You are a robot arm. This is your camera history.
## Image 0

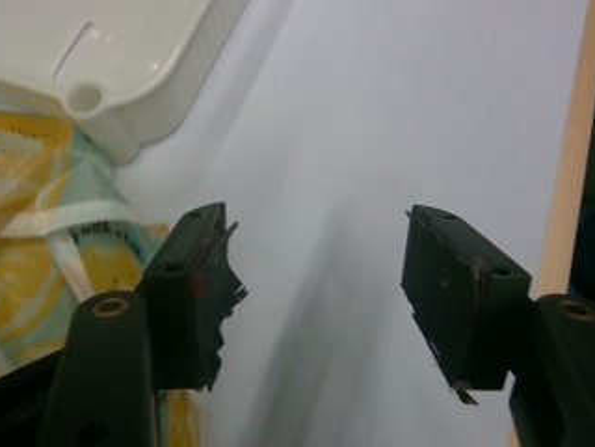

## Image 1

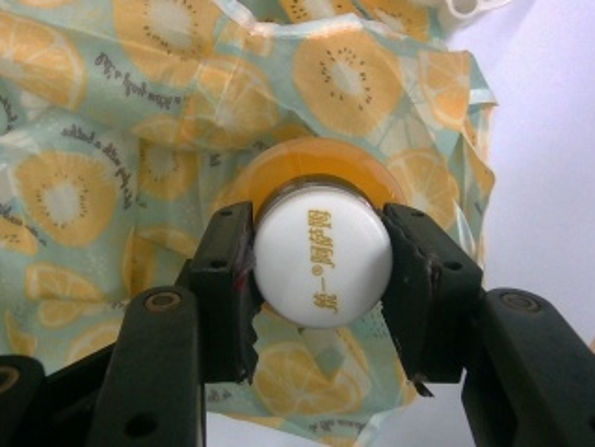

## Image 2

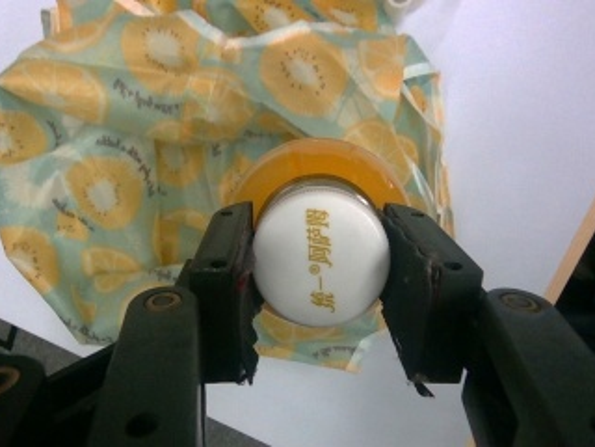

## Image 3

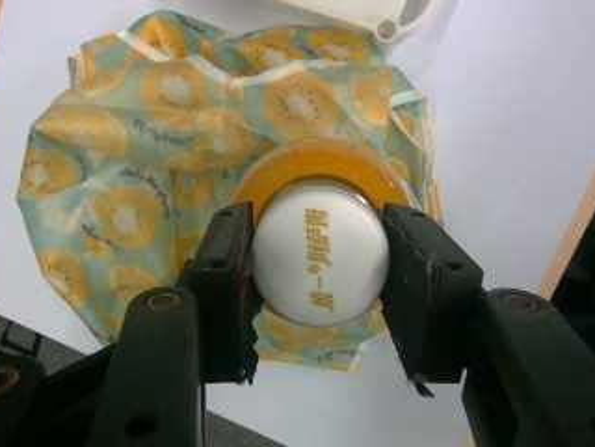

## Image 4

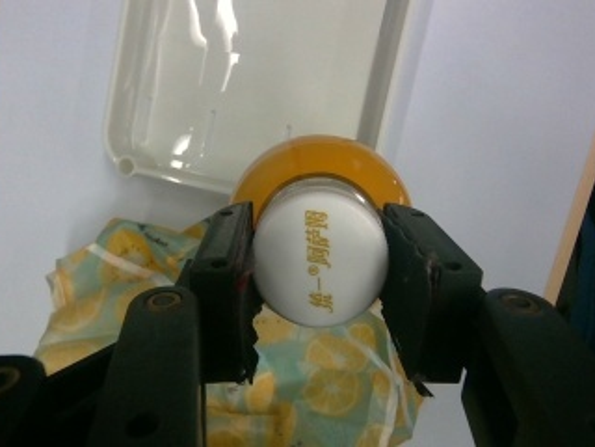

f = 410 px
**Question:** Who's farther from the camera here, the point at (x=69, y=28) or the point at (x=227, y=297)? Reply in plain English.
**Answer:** The point at (x=69, y=28) is further.

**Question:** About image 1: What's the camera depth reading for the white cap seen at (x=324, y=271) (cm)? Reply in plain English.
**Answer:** Somewhere near 9.3 cm.

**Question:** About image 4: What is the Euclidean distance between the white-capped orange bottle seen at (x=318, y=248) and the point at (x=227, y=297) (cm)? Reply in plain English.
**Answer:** Estimated: 2.5 cm.

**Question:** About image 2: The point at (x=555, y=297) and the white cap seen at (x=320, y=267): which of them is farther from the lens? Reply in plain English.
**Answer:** The point at (x=555, y=297) is further away.

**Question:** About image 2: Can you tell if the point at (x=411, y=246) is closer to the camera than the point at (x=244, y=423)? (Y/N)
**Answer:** Y

